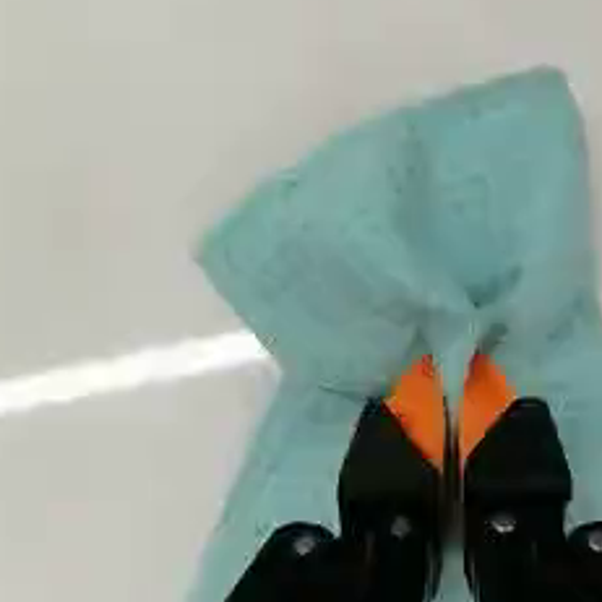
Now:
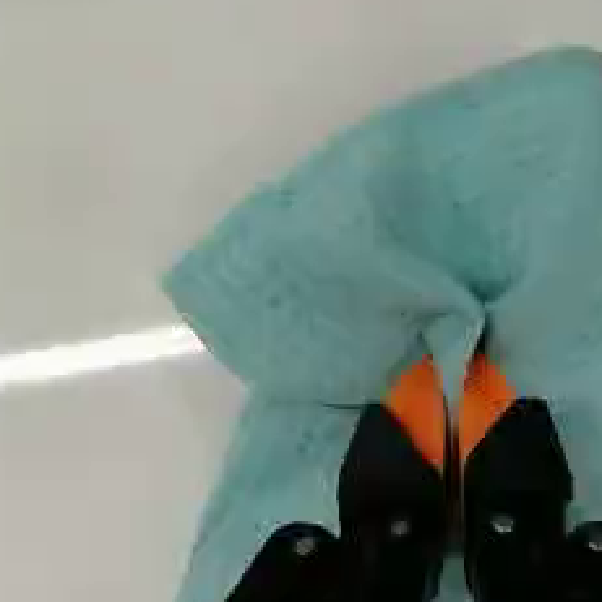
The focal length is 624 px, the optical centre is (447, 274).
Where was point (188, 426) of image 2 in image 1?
[135, 336]
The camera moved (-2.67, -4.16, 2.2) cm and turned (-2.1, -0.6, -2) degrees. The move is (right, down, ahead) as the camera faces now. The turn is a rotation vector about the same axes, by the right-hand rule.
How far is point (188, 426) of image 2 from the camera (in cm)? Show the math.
In image 1: (135, 336)
Lens distortion: small
Corrected for the turn = (135, 336) rotated by (2.1, 0.6, 2) degrees = (142, 302)
Disparity in y = 302 - 426 = -124 px
Pixels from centre = 302 - 274 = 28 px
Depth = (focal length · move down - pixels from centre · move ahead) / disparity = (624 · (-4.16) - 28 · 2.2) / (-124) = (-2595.84 - 61.6) / (-124) = -2657.44 / (-124) = 21.4 cm
